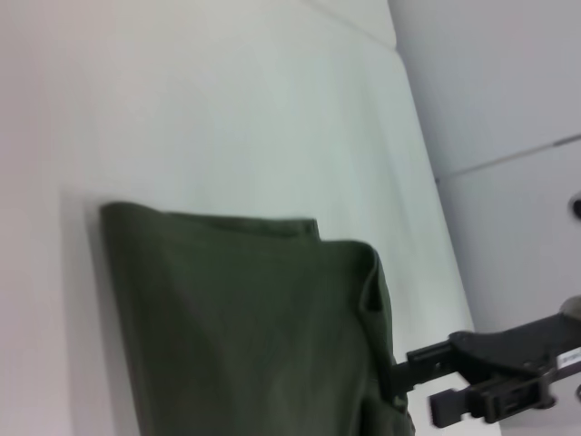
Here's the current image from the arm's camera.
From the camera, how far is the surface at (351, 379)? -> 42.2 cm
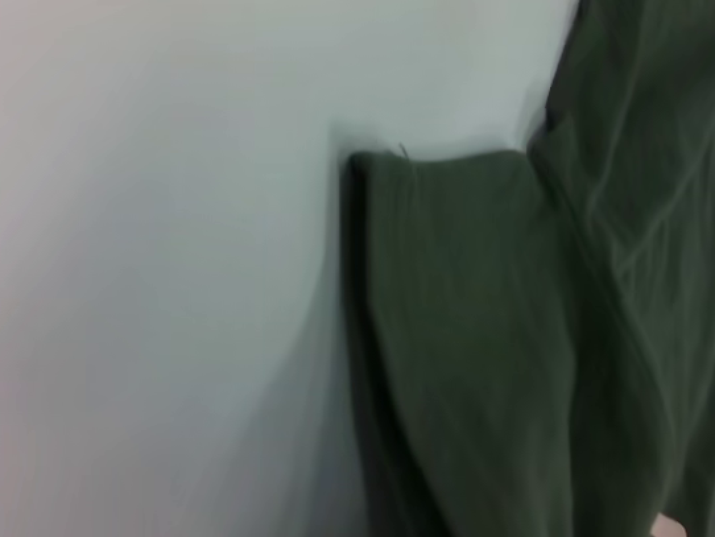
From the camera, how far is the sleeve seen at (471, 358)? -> 22.0 cm
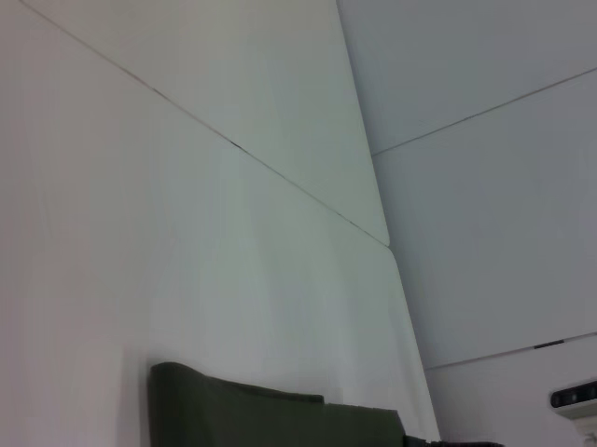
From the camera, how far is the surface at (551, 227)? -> 84.1 cm
